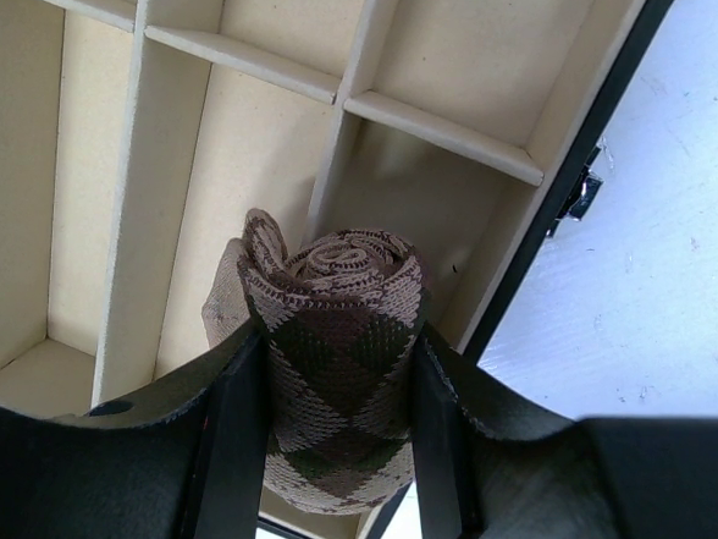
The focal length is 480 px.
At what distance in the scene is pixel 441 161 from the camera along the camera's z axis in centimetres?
16.9

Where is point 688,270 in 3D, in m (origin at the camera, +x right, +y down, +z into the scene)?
(0.121, 0.000, 0.173)

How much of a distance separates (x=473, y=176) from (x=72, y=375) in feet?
0.66

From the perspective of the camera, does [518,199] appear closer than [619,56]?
No

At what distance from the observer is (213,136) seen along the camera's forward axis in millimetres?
181

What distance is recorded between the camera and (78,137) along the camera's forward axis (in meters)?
0.19

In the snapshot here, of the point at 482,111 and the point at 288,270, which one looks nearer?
the point at 288,270

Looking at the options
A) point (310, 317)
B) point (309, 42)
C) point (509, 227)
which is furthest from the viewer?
point (309, 42)

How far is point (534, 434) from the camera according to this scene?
3.4 cm

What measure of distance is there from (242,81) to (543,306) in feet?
0.47

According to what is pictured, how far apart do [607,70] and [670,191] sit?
7.3cm

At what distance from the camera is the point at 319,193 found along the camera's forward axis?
0.14m

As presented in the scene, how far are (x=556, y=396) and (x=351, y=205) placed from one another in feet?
0.39

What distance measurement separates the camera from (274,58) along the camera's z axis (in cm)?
15.3

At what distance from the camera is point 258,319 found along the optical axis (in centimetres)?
11.6

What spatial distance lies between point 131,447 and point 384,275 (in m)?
0.08

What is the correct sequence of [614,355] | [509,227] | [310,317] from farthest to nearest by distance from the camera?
[614,355] → [509,227] → [310,317]

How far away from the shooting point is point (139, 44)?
0.421 feet

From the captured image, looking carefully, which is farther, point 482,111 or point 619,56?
point 482,111

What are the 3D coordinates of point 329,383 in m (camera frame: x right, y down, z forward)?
(-0.007, 0.027, 0.114)

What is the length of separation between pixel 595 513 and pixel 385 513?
170 mm

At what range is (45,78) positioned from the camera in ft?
0.58

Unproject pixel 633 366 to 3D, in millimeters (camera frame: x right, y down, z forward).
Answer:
(112, 39, 192)
